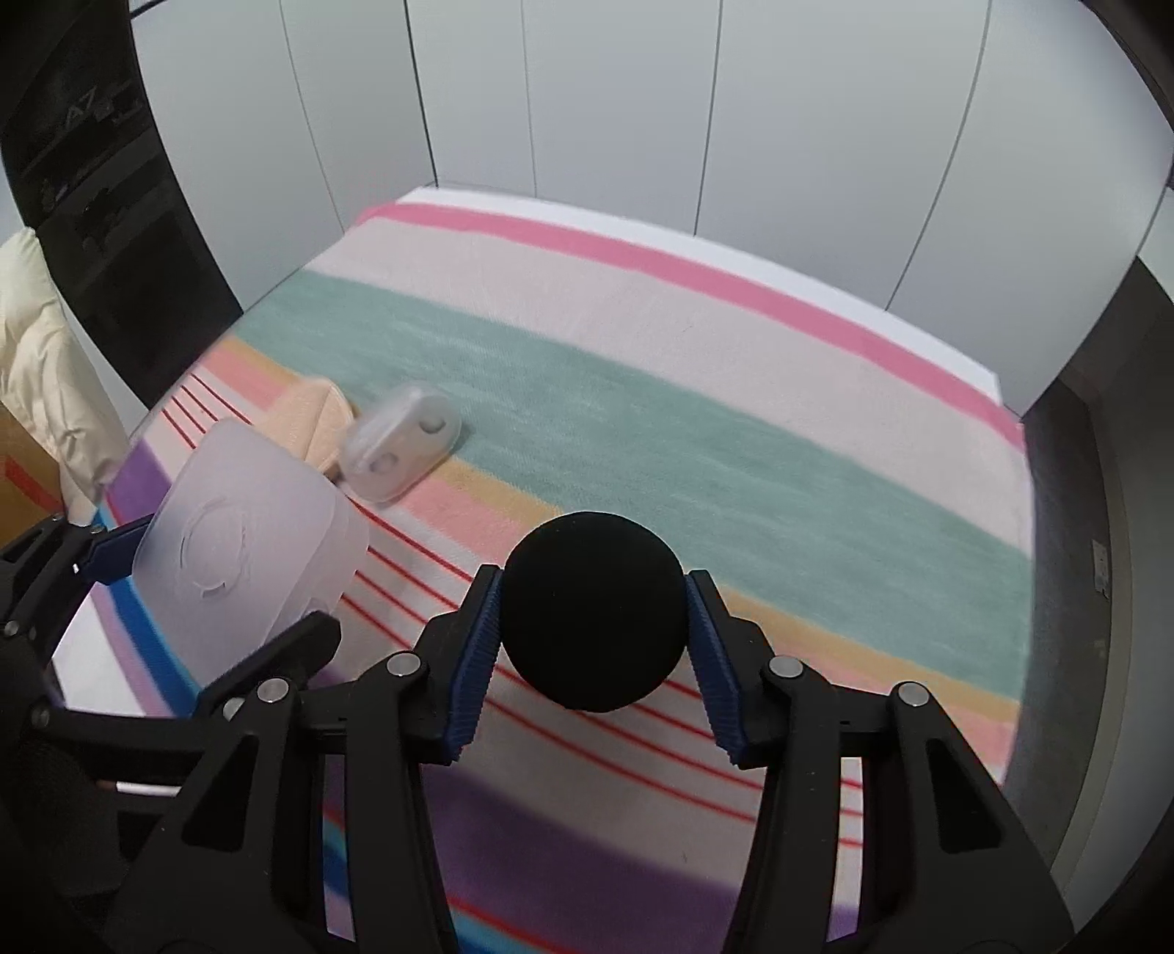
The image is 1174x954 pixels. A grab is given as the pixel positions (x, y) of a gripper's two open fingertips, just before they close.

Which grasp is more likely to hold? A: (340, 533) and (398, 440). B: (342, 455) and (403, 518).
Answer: B

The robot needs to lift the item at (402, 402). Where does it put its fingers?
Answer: [[349, 512], [462, 398]]

